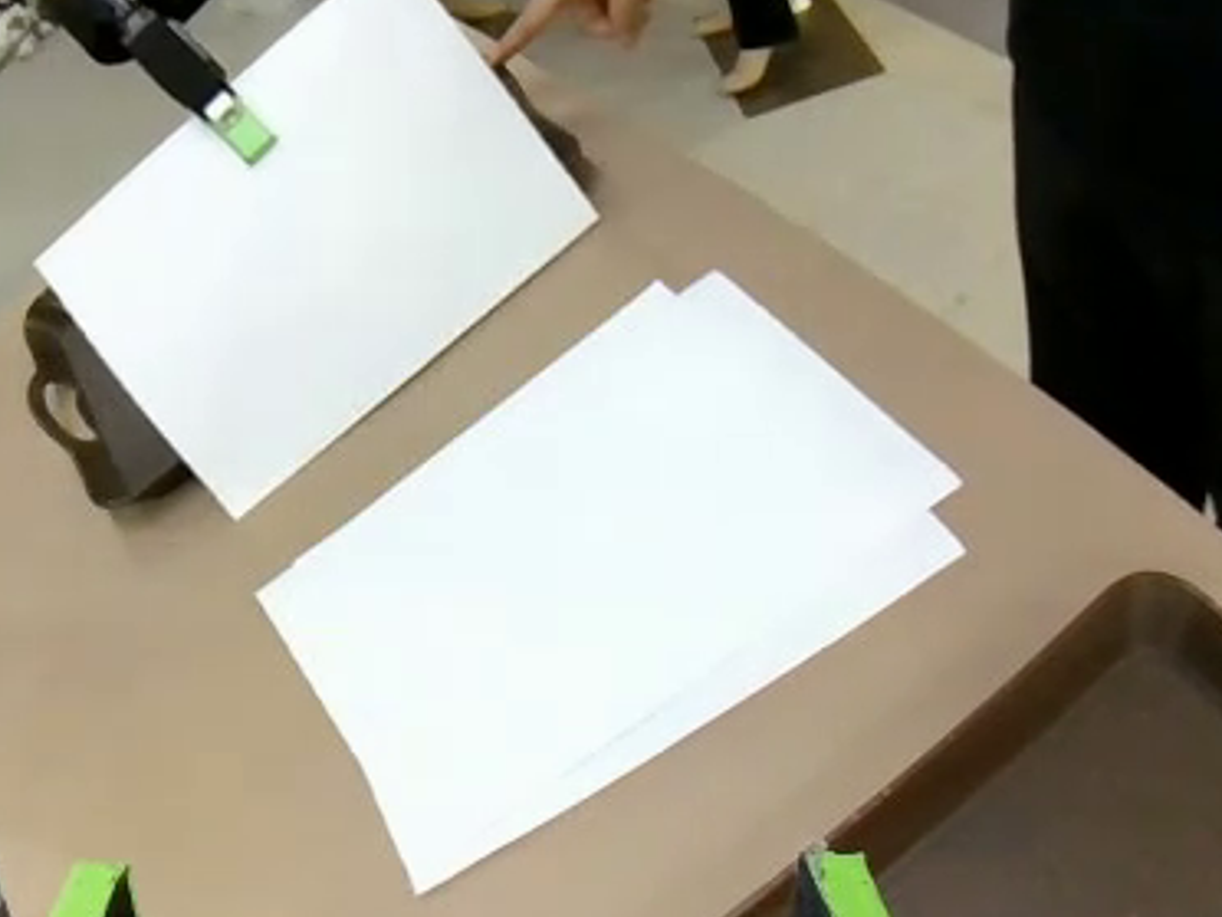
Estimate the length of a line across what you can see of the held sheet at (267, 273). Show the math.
Actual size ≈ 29.3 cm
Edge pixels: (128, 389), (497, 82)
Apparent size = √((497 − 128)² + (389 − 82)²) = 480 px
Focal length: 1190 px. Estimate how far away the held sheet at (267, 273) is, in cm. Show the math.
Distance = focal length × actual size ÷ apparent size = 1190 × 29.3 ÷ 480 = 72.6 cm
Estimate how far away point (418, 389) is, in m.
0.710
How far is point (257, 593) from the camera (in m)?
0.674
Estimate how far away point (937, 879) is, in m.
0.433
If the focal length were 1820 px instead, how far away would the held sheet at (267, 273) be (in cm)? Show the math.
Distance = focal length × actual size ÷ apparent size = 1820 × 29.3 ÷ 480 = 111.1 cm
